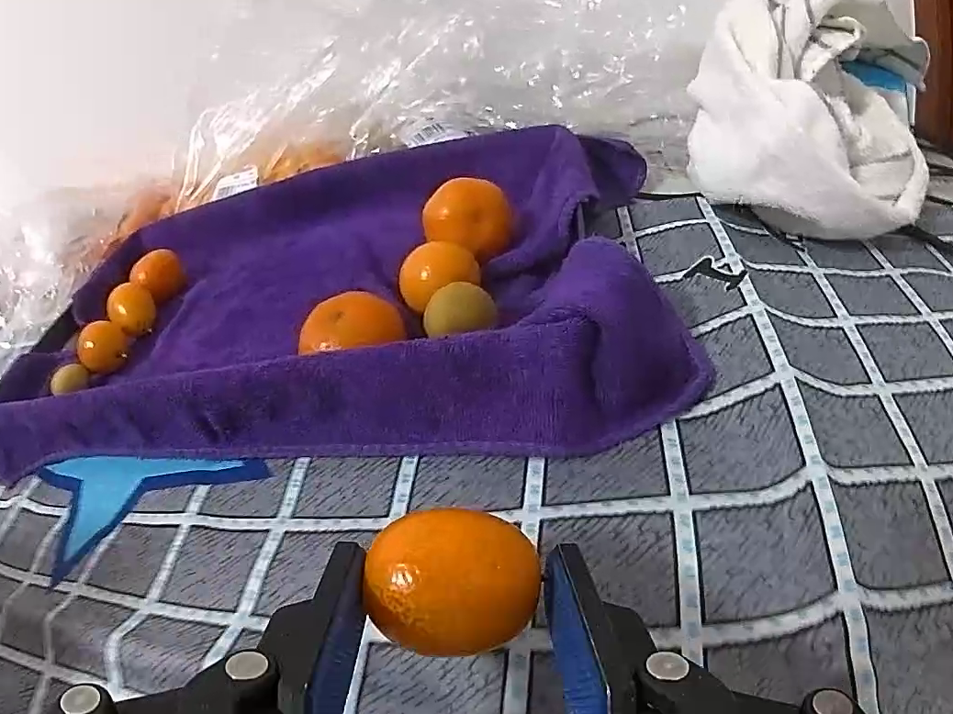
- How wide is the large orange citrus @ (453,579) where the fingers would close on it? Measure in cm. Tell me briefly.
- Looks like 3.5 cm.
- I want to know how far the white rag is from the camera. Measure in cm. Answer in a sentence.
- It's about 19.5 cm away.
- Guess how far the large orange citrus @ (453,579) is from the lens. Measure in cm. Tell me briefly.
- 10.3 cm or so.
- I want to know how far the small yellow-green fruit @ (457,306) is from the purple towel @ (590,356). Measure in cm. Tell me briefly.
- Just about 6.0 cm.
